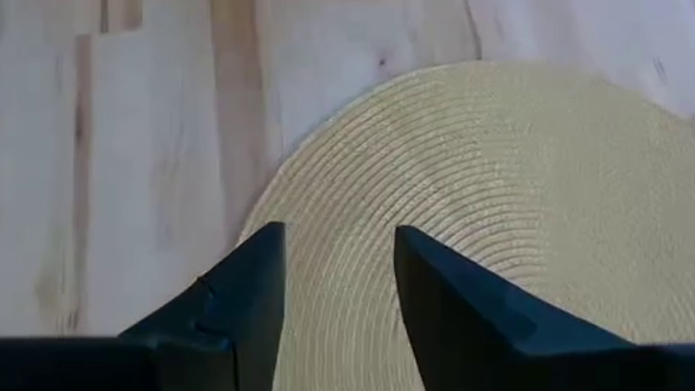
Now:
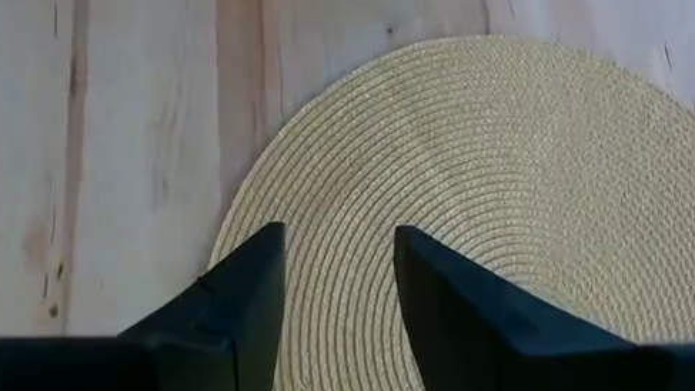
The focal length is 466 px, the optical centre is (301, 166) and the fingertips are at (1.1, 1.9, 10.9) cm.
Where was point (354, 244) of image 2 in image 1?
[360, 277]
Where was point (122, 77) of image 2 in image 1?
[125, 123]
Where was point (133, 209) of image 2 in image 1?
[141, 252]
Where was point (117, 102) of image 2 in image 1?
[122, 147]
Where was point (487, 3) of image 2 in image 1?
[477, 30]
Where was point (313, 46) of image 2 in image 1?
[309, 83]
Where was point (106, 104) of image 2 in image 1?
[112, 148]
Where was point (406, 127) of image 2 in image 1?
[405, 155]
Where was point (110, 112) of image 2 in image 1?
[115, 157]
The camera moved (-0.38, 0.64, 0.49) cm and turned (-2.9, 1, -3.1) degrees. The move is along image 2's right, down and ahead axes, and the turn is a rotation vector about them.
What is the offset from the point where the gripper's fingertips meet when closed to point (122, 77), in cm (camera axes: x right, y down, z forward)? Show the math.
Match in image 1: (125, 123)
Lens distortion: small
Corrected for the turn = (125, 123) rotated by (2.9, -1, 3.1) degrees = (118, 89)
Shift in y = 89 - 77 = 12 px
Pixels from centre = 89 - 166 = -77 px
Depth = (focal length × move down - pixels from centre × move ahead) / shift = (466 × 0.64 - (-77) × 0.49) / 12 = (298.24 - (-37.73)) / 12 = 335.97 / 12 = 28.0 cm
Right of the camera ≈ -10.9 cm
Down from the camera ≈ -5.4 cm
Offset = (right, down, depth) - fingertips = (-10.9, -5.4, 28.0) - (1.1, 1.9, 10.9) = (-12.0, -7.3, 17.1) cm
Between the fingers? no
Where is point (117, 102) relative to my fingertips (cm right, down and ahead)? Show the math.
Match in image 1: (122, 147)
Lens distortion: small, but the shift is too small to rely on once the turn is undone
Estimated depth ≈ 27.3 cm
Right of the camera = (x - centre x) × depth / focal length = (117 - 301) × 27.3 / 466 = -10.8 cm
Down from the camera = (y - centre y) × depth / focal length = (102 - 166) × 27.3 / 466 = -3.7 cm
Offset = (right, down, depth) - fingertips = (-10.8, -3.7, 27.3) - (1.1, 1.9, 10.9) = (-11.9, -5.6, 16.4) cm
Between the fingers? no
